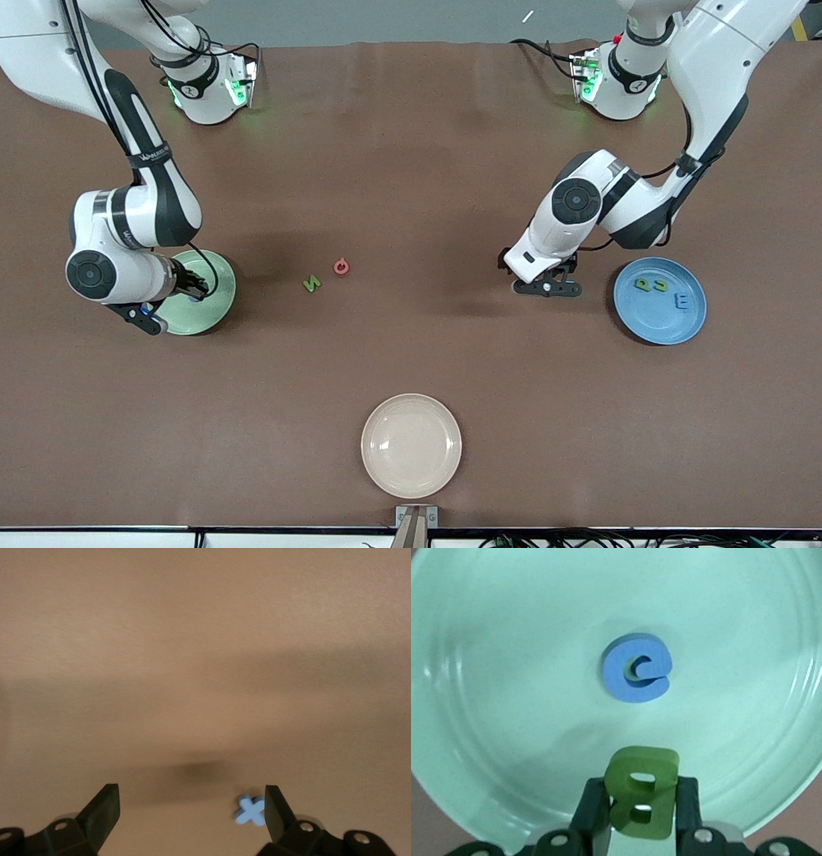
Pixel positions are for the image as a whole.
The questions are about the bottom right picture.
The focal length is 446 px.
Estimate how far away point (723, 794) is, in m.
0.23
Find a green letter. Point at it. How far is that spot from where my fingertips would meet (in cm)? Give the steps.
Where the fingertips would meet: pixel (641, 801), depth ~ 16.4 cm
Green letter: pixel (642, 791), depth ~ 14.6 cm
Forward = object depth - fingertip depth = 14.6 - 16.4 = -1.8 cm
Right of the fingertips ~ 0.1 cm
Down from the fingertips ~ -1.0 cm
Straight-line distance = sqrt(forward**2 + right**2 + down**2) = sqrt((-1.8)**2 + 0.1**2 + (-1.0)**2) = 2.1 cm
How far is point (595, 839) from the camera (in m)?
0.13
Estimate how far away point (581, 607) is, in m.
0.18
